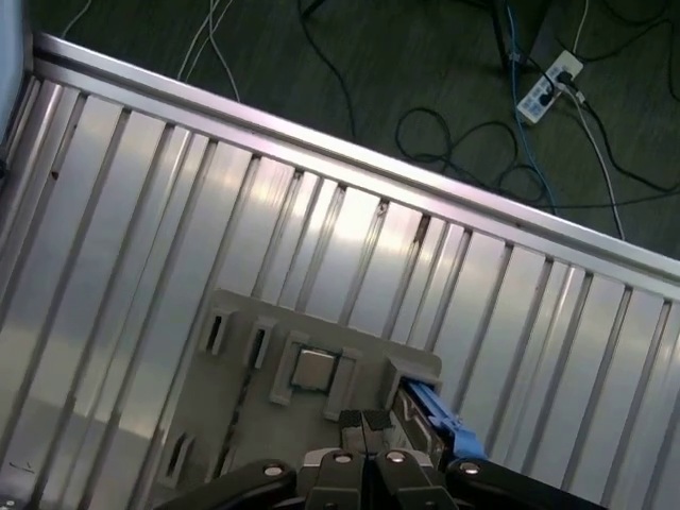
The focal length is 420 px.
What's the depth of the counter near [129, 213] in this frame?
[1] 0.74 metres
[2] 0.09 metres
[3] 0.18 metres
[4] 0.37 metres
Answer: 4
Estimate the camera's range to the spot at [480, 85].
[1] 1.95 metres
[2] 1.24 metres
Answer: 2
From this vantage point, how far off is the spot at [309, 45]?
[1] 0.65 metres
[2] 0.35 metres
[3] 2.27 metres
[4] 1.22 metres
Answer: 4
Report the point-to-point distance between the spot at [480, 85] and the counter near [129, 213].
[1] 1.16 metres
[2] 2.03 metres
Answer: 1
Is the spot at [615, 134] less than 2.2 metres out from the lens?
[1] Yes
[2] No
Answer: 1
